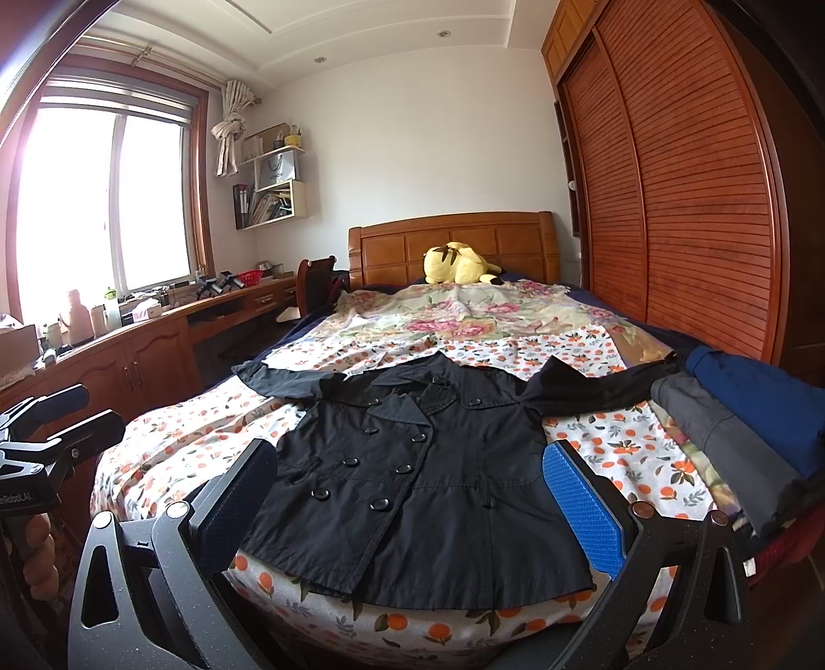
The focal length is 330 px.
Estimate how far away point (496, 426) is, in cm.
47.8
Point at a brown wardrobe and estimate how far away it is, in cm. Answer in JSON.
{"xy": [660, 247], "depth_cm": 89.0}
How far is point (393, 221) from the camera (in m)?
2.076
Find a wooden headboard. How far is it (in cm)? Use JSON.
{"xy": [516, 240], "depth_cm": 195.3}
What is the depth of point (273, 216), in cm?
213.3
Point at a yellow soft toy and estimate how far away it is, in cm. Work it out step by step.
Pixel: (454, 261)
Opposite edges: (424, 262), (489, 263)
Span in the image = sqrt((489 - 424)^2 + (263 - 262)^2) = 65 px
Actual span ≈ 38.2 cm
Distance = focal length * actual span / span in the image = 330 * 38.2 / 65 = 193.9 cm
